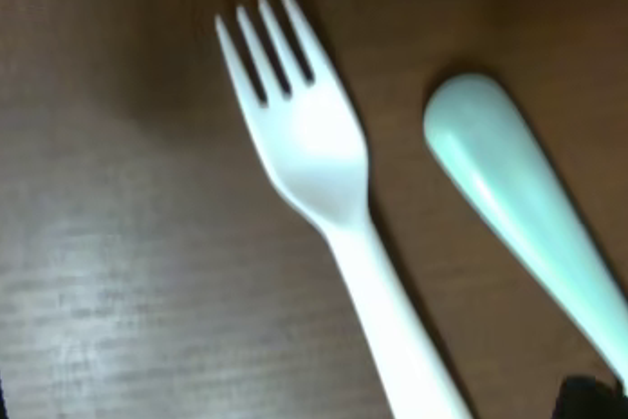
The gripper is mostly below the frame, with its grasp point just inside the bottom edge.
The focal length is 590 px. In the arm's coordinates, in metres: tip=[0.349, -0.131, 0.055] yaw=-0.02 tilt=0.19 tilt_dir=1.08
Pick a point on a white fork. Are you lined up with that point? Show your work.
White fork: pixel (336, 221)
Where the gripper would land: (252, 261)
Offset right in the image ≈ 0.023 m
Offset up in the image ≈ 0.011 m
Image right, in the arm's axes = (cos(yaw), sin(yaw)) = (cos(-0.02), sin(-0.02)) = (1.000, -0.020)
Image up, in the arm's axes = (-sin(yaw), cos(yaw)) = (0.020, 1.000)
Move = offset right × image right + offset up × image up = 0.023 × (1.000, -0.020) + 0.011 × (0.020, 1.000) = (0.023, 0.011) m
New position = tip + move = (0.349, -0.131) + (0.023, 0.011) = (0.372, -0.120) m
Length of the move = √(0.023² + 0.011²) = 0.025 m
Lined up (within 0.02 m)? 0.025 ≥ 0.02, so no
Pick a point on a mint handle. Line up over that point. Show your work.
Mint handle: pixel (549, 255)
Where the gripper would land: (252, 261)
Offset right in the image ≈ 0.083 m
Offset up in the image ≈ 0.001 m
Image right, in the arm's axes = (cos(yaw), sin(yaw)) = (cos(-0.02), sin(-0.02)) = (1.000, -0.020)
Image up, in the arm's axes = (-sin(yaw), cos(yaw)) = (0.020, 1.000)
Move = offset right × image right + offset up × image up = 0.083 × (1.000, -0.020) + 0.001 × (0.020, 1.000) = (0.083, -0.001) m
New position = tip + move = (0.349, -0.131) + (0.083, -0.001) = (0.432, -0.132) m
Length of the move = √(0.083² + (-0.001)²) = 0.083 m
Lined up already (within 0.02 m)? 0.083 ≥ 0.02, so no
